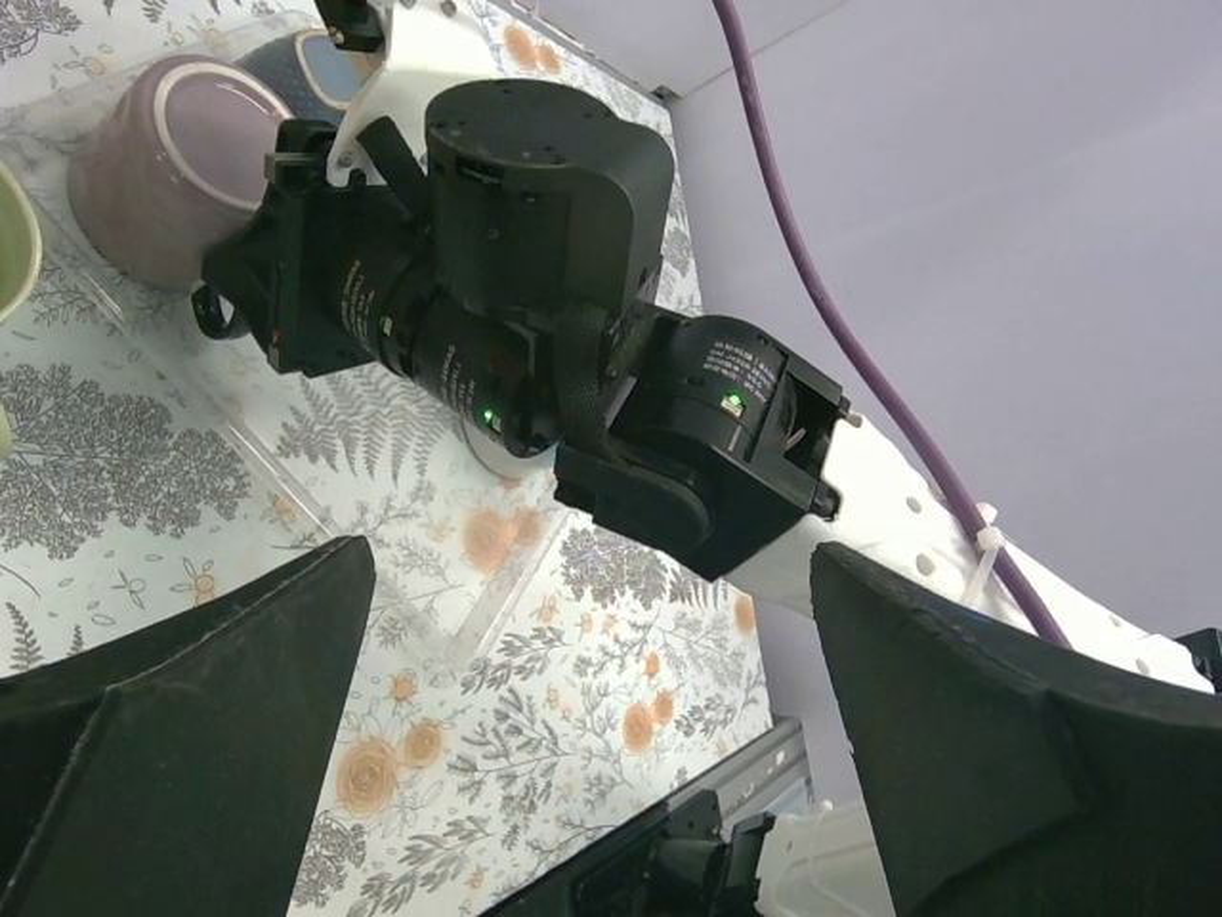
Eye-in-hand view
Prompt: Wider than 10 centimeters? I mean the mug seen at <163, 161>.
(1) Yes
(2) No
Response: (2)

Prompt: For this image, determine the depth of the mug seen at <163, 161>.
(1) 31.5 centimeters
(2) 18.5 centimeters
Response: (1)

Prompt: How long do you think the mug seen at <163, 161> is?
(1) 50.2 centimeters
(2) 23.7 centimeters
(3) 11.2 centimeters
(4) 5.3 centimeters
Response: (3)

